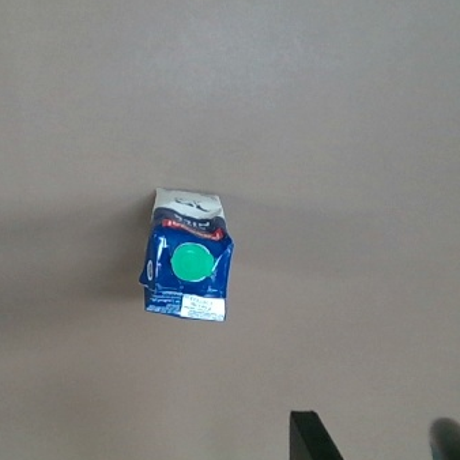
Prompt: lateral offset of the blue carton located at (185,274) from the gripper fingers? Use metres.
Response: Estimate: 0.03 metres to the right.

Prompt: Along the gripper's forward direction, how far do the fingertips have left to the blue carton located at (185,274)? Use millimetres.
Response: Estimated 274 millimetres.

